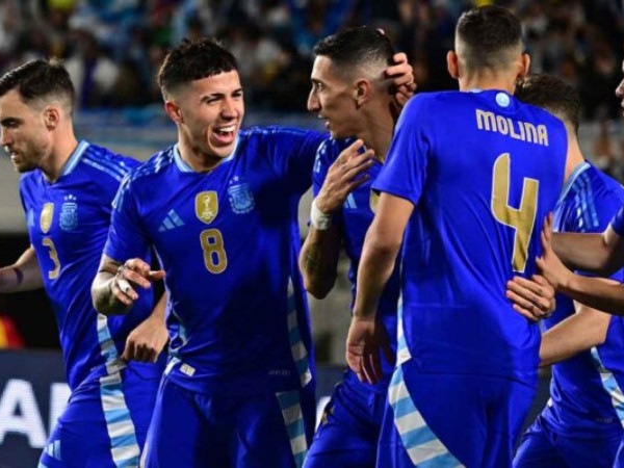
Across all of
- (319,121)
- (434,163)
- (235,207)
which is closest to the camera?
(434,163)

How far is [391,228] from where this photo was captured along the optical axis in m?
10.5

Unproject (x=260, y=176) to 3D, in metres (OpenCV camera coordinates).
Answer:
(-0.21, -0.24, 12.78)

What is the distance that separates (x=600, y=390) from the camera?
12803 millimetres

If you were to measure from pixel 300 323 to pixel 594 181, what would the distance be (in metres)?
1.35

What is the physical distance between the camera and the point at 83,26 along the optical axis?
111ft

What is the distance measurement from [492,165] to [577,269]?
4.78 ft

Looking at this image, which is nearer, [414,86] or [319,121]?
[414,86]

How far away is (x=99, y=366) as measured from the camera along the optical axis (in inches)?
576

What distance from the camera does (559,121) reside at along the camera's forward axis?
36.8 feet

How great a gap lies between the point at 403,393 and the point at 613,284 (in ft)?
2.72

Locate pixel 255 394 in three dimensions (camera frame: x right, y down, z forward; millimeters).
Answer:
(-229, 649, 12664)

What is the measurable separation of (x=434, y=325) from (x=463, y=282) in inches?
7.6

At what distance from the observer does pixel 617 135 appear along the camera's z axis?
2553 cm

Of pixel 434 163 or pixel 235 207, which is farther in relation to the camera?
pixel 235 207

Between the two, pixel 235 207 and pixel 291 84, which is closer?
pixel 235 207

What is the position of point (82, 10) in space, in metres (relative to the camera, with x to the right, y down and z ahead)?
(-2.55, -2.48, 34.94)

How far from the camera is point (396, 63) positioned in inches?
479

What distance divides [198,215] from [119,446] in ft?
6.81

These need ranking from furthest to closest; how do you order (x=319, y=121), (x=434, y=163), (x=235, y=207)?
(x=319, y=121) → (x=235, y=207) → (x=434, y=163)

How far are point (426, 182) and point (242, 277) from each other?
7.19 feet

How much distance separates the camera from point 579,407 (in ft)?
42.2

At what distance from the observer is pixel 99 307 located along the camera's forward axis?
12767mm
